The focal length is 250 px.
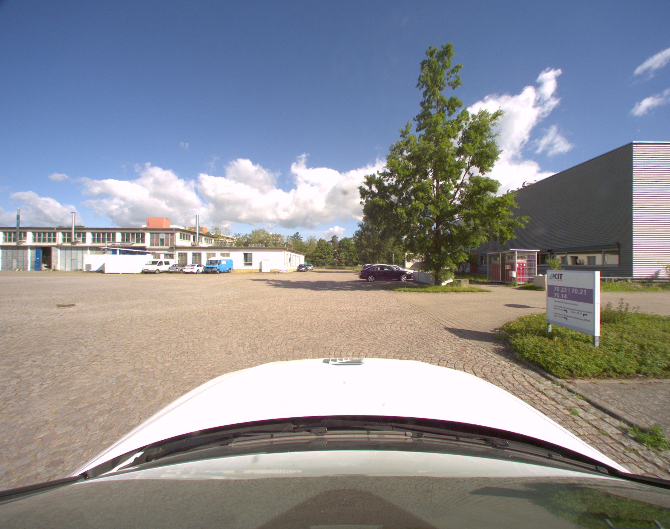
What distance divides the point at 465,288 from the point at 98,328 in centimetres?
1474

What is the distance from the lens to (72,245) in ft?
139

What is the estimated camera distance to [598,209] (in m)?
17.2

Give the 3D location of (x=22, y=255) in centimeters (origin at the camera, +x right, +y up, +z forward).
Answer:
(-5442, 131, 4301)

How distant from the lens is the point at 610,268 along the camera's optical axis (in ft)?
53.8

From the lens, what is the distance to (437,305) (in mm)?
8875

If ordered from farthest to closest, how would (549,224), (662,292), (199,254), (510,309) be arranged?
(199,254)
(549,224)
(662,292)
(510,309)

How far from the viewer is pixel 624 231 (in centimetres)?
1556

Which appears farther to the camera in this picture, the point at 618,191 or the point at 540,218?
the point at 540,218

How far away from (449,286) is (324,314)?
9516mm

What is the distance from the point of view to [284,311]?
26.3 feet

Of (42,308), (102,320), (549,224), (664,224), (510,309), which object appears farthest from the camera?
(549,224)

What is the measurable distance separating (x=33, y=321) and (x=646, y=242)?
28603 mm

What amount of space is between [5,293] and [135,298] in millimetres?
9600

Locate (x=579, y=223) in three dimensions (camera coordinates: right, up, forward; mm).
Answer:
(17684, 2868, 18522)

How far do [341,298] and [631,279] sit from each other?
16716mm

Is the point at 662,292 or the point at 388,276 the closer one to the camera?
the point at 662,292

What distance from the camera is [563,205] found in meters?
19.9

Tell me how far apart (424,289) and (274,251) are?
32988 millimetres

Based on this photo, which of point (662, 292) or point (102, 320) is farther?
point (662, 292)

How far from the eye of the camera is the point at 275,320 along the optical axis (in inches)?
270

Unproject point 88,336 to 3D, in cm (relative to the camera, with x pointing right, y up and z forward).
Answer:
(-549, -158, 547)

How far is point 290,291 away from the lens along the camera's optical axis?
14495 mm
